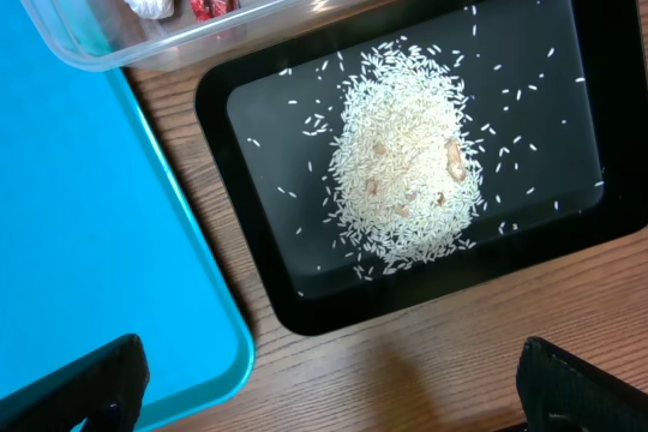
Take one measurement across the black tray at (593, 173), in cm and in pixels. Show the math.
Actual size ≈ 28.1 cm
Edges: (234, 208), (645, 73)
Apparent size = √((645 − 234)² + (208 − 73)²) = 433 px
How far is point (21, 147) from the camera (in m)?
0.271
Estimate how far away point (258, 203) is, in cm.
28.4
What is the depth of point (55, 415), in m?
0.065
